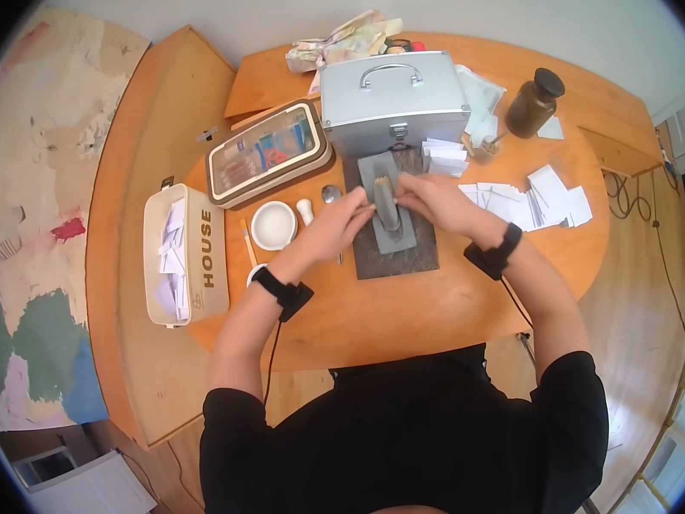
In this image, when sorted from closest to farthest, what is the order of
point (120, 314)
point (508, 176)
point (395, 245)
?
point (395, 245) < point (508, 176) < point (120, 314)

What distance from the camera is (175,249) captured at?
48.1 cm

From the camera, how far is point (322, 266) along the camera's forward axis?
1.700 feet

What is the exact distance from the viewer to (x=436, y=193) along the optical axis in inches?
12.61

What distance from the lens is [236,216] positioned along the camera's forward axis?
0.580 meters

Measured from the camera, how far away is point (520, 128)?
421 mm

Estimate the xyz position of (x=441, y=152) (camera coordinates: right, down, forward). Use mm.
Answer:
(172, -186, 415)

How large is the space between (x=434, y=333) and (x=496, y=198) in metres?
0.286

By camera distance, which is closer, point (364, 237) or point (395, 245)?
point (395, 245)

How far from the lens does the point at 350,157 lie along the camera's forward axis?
50.1 cm

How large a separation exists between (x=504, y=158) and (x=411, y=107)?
0.836 ft

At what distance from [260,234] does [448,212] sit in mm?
361

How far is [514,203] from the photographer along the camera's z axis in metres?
0.403

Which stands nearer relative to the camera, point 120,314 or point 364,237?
point 364,237

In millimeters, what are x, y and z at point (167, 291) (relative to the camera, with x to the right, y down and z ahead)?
(-397, 76, 495)

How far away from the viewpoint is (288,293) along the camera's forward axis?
42.3 centimetres

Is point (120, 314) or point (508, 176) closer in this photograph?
point (508, 176)

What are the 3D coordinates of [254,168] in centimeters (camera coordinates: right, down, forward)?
(-18.6, -18.7, 51.3)

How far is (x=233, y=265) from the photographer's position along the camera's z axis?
1.881 feet

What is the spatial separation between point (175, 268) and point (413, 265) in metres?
0.520

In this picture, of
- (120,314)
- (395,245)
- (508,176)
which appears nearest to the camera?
(395,245)

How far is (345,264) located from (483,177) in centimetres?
33.5

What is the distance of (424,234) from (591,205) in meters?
0.453
